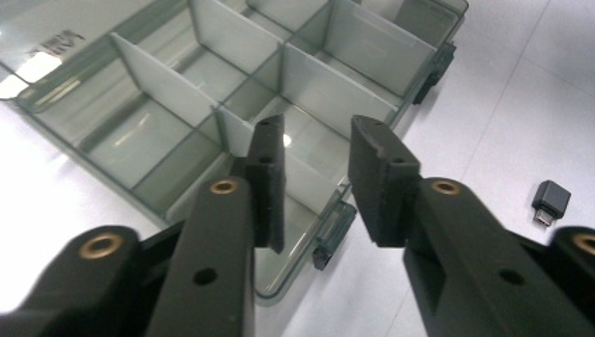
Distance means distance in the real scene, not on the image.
Please determine how far apart the spot at (437, 299) and the spot at (215, 38) are.
=> 17.3 cm
Would you say the spot at (215, 38) is behind the spot at (437, 299), depth-wise, from the camera's view? Yes or no?
=> Yes
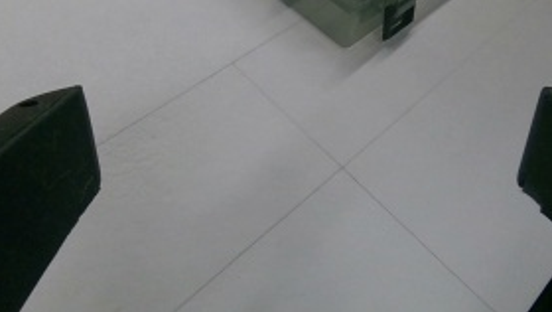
Please determine how far apart the spot at (312, 38) and the spot at (495, 269) are.
=> 16.8 cm
Would you say the spot at (320, 48) is behind the spot at (267, 251), depth-wise, from the camera's view? Yes or no?
=> Yes
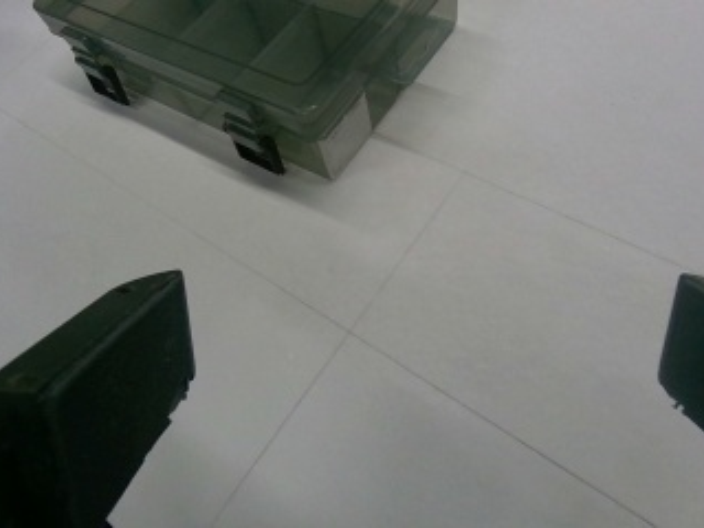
Please determine how far apart the spot at (234, 185) and the spot at (482, 216) are.
=> 12.5 cm
Would you say the spot at (56, 207) is behind the spot at (612, 337), depth-wise, from the camera's view? Yes or no?
=> Yes
